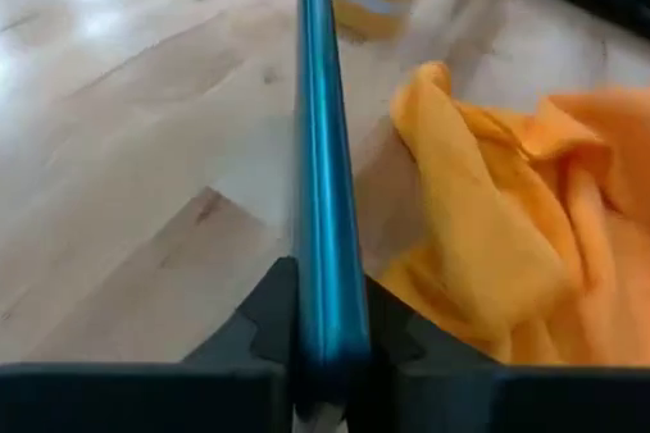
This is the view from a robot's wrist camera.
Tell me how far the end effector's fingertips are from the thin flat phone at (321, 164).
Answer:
3.8 centimeters.
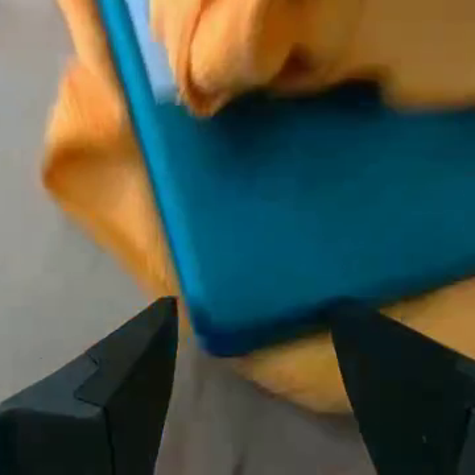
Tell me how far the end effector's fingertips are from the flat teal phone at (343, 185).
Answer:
4.6 centimeters.
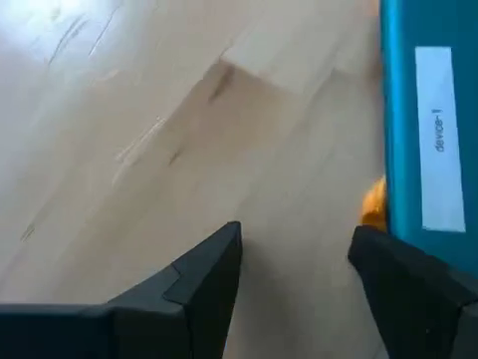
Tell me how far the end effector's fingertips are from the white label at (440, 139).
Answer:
5.4 centimeters.
